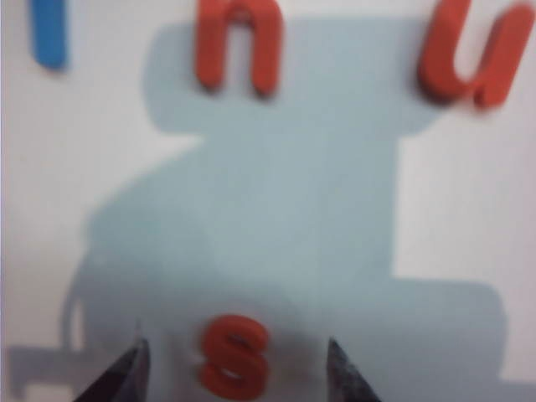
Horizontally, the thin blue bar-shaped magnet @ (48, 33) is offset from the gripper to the left.
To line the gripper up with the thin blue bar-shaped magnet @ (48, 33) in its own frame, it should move 5.1 centimetres left and 6.7 centimetres up.
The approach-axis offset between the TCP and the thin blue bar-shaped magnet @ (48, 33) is 4.6 centimetres.
